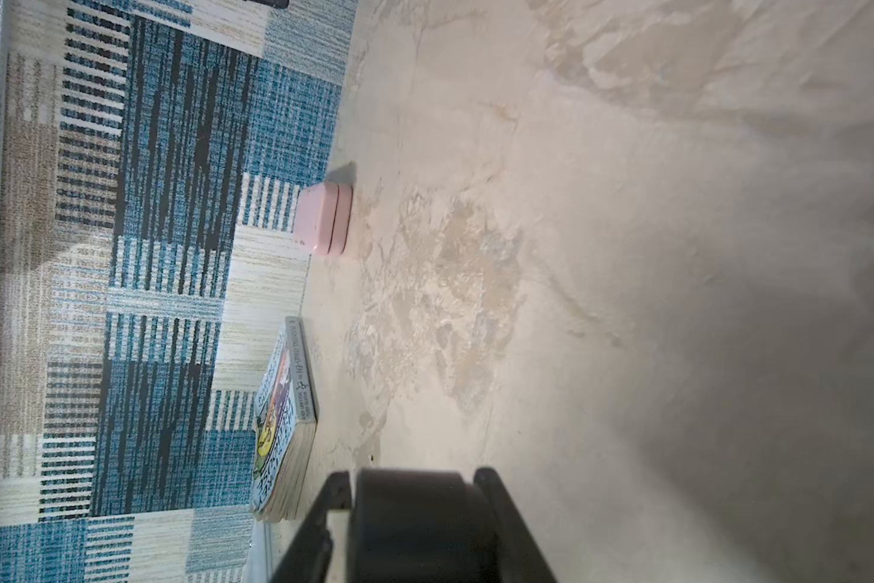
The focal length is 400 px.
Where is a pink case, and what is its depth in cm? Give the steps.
Location: (327, 199)
Edges: (317, 254), (327, 181)
Size in pixels = √((327 − 317)² + (254 − 181)²) = 74 px
Real size ≈ 6.5 cm
Distance = focal length × real size ÷ size in pixels = 400 × 6.5 ÷ 74 = 35.1 cm
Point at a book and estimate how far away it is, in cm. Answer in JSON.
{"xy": [292, 438], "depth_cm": 40.3}
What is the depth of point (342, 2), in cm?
54.9
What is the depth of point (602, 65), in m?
0.131
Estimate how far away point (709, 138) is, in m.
0.098
